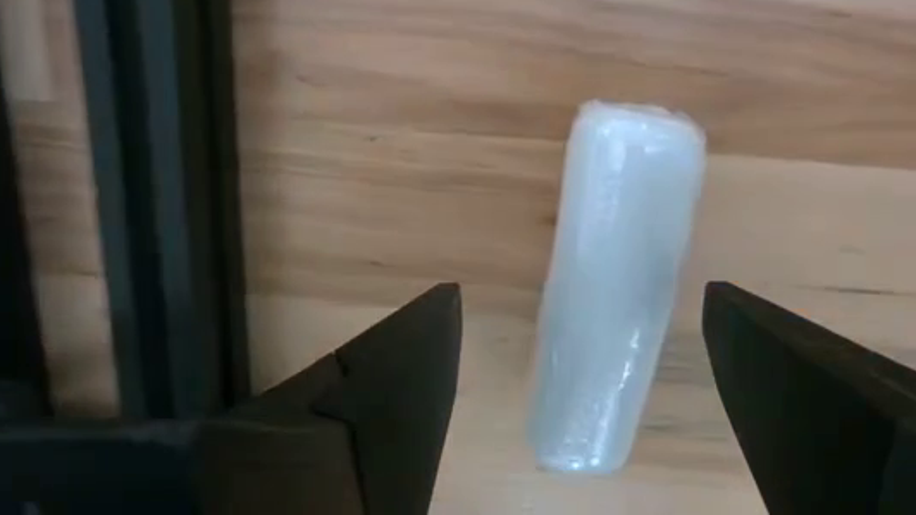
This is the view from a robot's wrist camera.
Prompt: Distance between end-effector fingertips and the white cylinder?
Response: 0.6 cm

